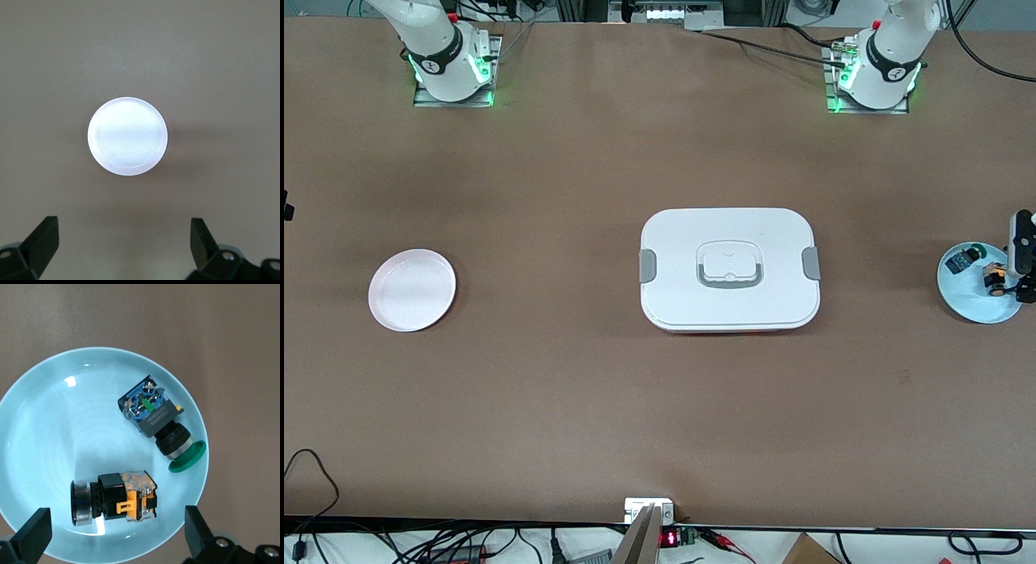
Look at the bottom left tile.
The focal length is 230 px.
Prompt: Point the gripper at the plate at column 15, row 417: going by the camera picture, up or down?
1) down
2) up
Response: 2) up

Prompt: Point the gripper at the green button at column 152, row 414: going by the camera picture, up or down?
1) down
2) up
Response: 2) up

Prompt: what's the side-to-side gap from the fingers to the green button at column 152, row 414
1) 2.4 cm to the right
2) 2.4 cm to the left
Response: 1) 2.4 cm to the right

Prompt: What's the fingertip-to-target distance if the target is the switch at column 119, row 496? Answer in centimeters.
Response: 1.1 cm.

Prompt: Need the left-right offset of the plate at column 15, row 417 wrt the fingertips.
1) 8.9 cm to the right
2) 8.9 cm to the left
Response: 2) 8.9 cm to the left

